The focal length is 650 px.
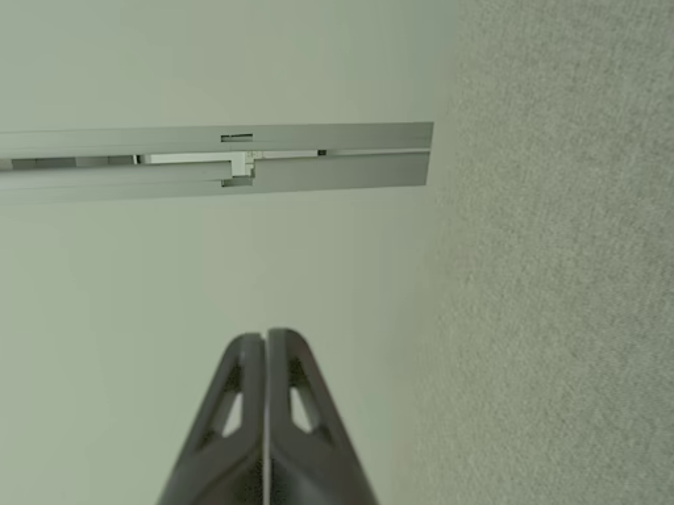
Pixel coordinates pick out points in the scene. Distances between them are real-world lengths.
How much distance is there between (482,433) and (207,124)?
1.638 feet

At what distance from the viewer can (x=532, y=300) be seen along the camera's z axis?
0.280 m

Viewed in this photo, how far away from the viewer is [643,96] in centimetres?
21.4

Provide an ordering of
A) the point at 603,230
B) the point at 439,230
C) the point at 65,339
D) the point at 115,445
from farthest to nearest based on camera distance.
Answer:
the point at 115,445 > the point at 65,339 > the point at 439,230 > the point at 603,230

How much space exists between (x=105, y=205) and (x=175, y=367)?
24.9 centimetres

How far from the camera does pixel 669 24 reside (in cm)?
20.3

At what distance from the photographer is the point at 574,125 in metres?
0.251

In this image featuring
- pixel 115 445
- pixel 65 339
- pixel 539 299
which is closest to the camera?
pixel 539 299

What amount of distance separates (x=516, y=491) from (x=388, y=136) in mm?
521

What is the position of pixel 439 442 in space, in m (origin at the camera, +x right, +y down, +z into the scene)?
(0.060, 0.115, 0.397)

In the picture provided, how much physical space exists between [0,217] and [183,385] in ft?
1.075

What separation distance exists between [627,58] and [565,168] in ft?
0.150

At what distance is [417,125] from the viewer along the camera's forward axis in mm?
755

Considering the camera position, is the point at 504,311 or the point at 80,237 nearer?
the point at 504,311

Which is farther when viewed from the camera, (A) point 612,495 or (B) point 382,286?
(B) point 382,286

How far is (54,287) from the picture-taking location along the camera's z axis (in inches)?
30.38

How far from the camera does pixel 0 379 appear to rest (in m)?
0.820

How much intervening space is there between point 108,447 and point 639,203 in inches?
34.07

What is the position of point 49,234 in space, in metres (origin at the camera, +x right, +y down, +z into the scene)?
(-0.342, -0.022, 0.740)

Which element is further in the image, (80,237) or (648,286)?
(80,237)

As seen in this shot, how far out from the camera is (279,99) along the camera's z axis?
716mm

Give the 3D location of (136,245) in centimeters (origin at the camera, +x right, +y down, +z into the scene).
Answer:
(-24.3, -0.9, 76.5)

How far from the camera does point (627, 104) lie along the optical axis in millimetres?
221
